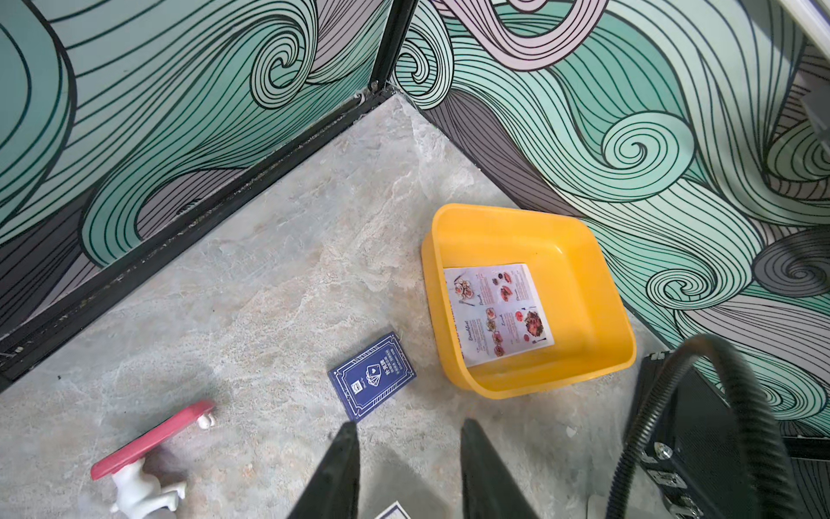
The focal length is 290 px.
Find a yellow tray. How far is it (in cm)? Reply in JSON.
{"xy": [477, 236], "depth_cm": 49.9}
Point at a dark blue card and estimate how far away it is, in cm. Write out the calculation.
Position in the image: (376, 372)
Opposite edges: (340, 398), (406, 356)
Size in the image = √((406 - 340)² + (398 - 356)²) = 78 px
Actual size ≈ 8.8 cm
Depth = focal length × actual size / size in the image = 290 × 8.8 / 78 = 32.7 cm
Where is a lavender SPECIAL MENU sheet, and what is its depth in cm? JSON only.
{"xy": [502, 327], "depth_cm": 46.4}
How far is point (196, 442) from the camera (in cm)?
27.7
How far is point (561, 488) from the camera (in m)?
0.40
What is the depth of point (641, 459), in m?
0.46
